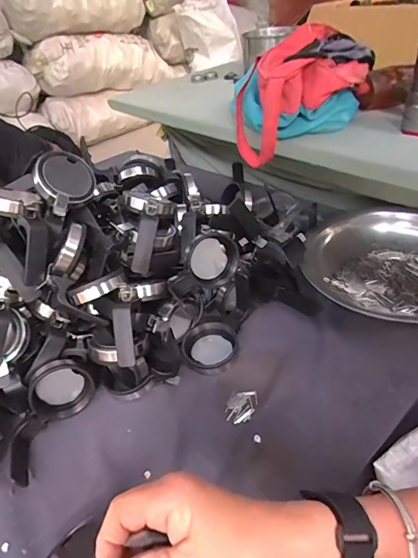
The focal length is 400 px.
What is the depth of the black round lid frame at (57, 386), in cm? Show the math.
Edge pixels: (27, 389), (95, 389)
True span ≈ 8.3 cm
Span in the image = 95 − 27 = 68 px
Distance from the camera = focal length × true span ÷ span in the image = 400 × 8.3 ÷ 68 = 48.8 cm
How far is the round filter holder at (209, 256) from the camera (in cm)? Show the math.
Edge pixels: (212, 230), (212, 288)
True span ≈ 7.8 cm
Span in the image = 288 − 230 = 58 px
Distance from the camera = focal length × true span ÷ span in the image = 400 × 7.8 ÷ 58 = 53.8 cm
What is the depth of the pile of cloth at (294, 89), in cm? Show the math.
Edge pixels: (238, 151), (372, 52)
True span ≈ 24.1 cm
Span in the image = √((372 − 238)² + (151 − 52)²) = 167 px
Distance from the camera = focal length × true span ÷ span in the image = 400 × 24.1 ÷ 167 = 57.7 cm
